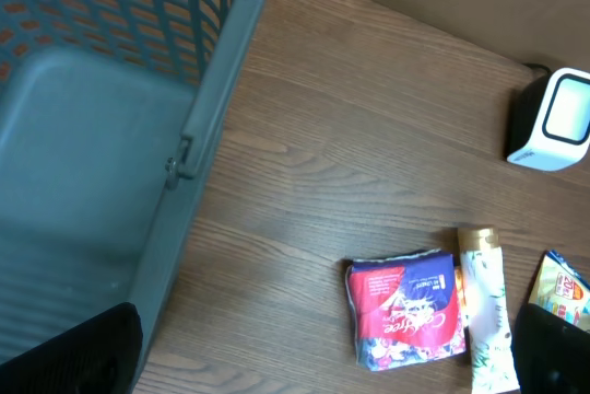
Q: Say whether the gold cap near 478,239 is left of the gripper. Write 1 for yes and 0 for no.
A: 0
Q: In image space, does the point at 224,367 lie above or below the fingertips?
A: Below.
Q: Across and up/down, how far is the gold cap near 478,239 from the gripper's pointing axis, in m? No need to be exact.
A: Right 0.20 meters; down 0.17 meters.
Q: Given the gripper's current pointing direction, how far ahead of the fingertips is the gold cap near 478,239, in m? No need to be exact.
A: 0.30 meters.
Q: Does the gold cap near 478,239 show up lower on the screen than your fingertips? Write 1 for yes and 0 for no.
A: 0.
